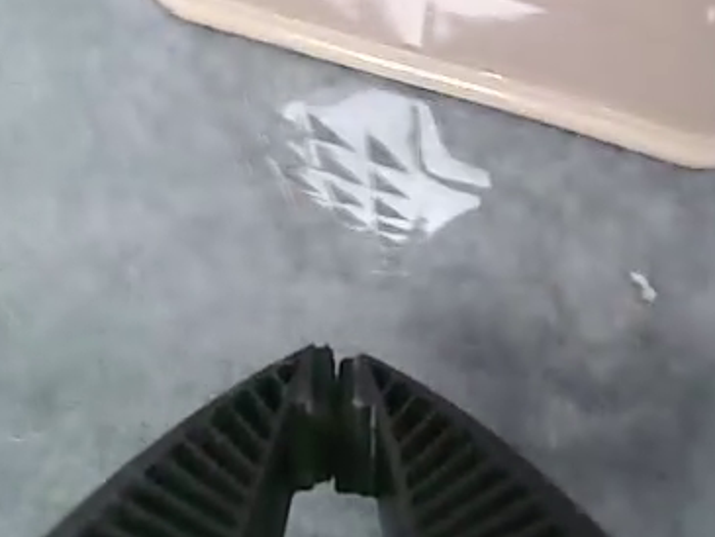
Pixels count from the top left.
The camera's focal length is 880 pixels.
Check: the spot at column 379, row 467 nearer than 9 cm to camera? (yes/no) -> no
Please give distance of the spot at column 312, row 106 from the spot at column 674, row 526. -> They're about 11.0 cm apart.
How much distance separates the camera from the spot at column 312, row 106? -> That's 19.0 cm.
